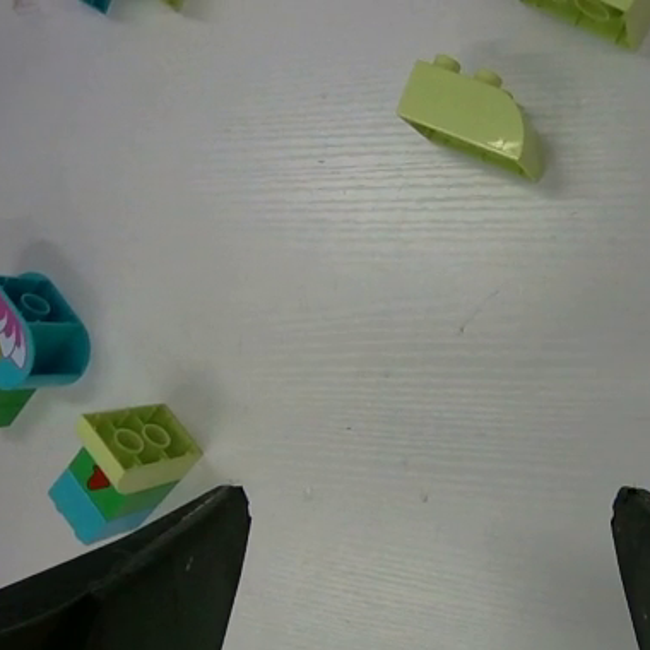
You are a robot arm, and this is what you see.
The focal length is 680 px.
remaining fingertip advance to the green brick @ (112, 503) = 7.4 centimeters
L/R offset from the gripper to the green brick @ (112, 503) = left 13.5 centimeters
